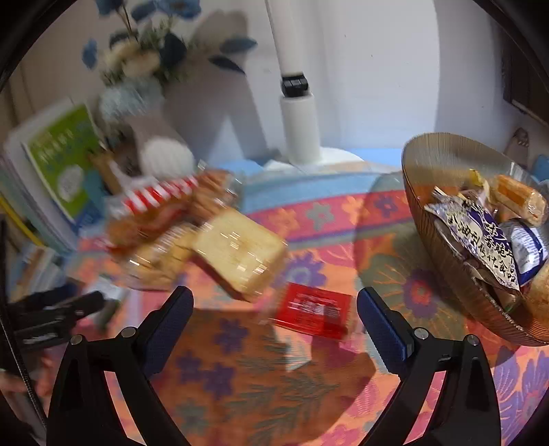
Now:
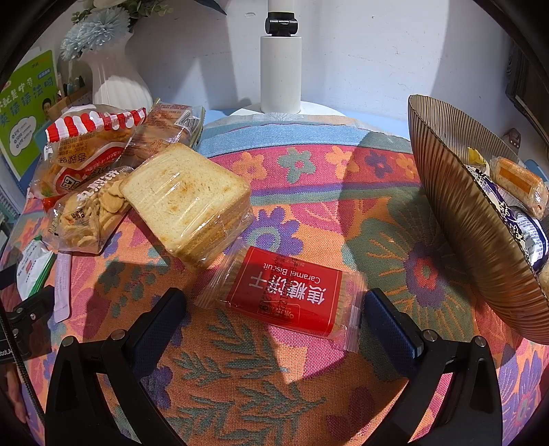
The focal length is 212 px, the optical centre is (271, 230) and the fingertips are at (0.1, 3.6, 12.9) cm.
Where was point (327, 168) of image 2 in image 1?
[343, 216]
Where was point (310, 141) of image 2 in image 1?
[329, 194]
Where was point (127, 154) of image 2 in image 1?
[186, 212]
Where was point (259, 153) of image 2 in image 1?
[291, 208]
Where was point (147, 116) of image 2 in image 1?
[198, 180]
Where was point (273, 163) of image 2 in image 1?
[302, 216]
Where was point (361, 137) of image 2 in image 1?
[370, 184]
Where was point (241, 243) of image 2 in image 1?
[282, 280]
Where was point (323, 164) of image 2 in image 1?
[340, 213]
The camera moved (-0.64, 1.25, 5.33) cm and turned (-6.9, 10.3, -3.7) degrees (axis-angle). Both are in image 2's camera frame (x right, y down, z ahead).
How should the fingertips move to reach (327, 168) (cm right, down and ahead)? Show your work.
Match in image 1: (343, 216)
Lens distortion: too large to triangulate
Estimated depth: about 15.1 cm
Right of the camera: about 4.2 cm
Down from the camera: about -4.7 cm
Offset = (right, down, depth) - fingertips = (4.2, -4.7, 15.1) - (0.1, 3.6, 12.9) = (4.1, -8.3, 2.2) cm
Is that point where the fingertips would close? no
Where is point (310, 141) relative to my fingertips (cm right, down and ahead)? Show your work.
Match in image 1: (329, 194)
Lens distortion: too large to triangulate
Estimated depth: about 16.0 cm
Right of the camera: about 3.2 cm
Down from the camera: about -7.2 cm
Offset = (right, down, depth) - fingertips = (3.2, -7.2, 16.0) - (0.1, 3.6, 12.9) = (3.1, -10.8, 3.1) cm
Is that point where the fingertips would close? no
